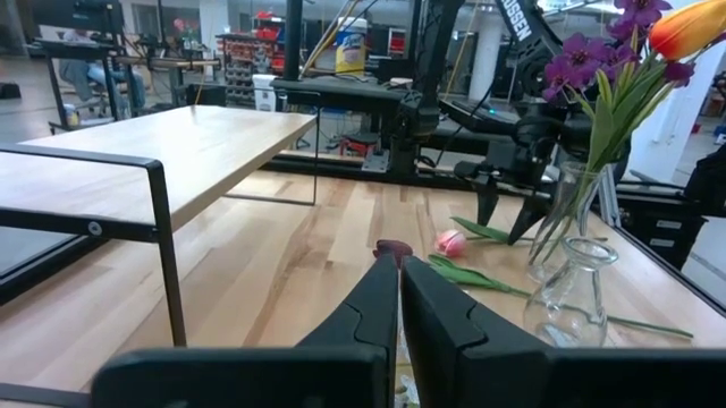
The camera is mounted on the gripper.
Compute the lateral displacement of the bloom at <686, 30> from the center of the fingertips. Round it. Spell it out.
Right by twenty-two centimetres.
To grab the pink tulip at <452, 239>, do I steer left or right?
Right.
Gripper frame: the bloom at <686, 30>'s up/down offset from the tool axis? Round it. Spell it out.
Up by nine centimetres.
In the direction the fingers point, how far is the pink tulip at <452, 239> ahead of the jaws? Round it. Spell it out.
Thirty-four centimetres.
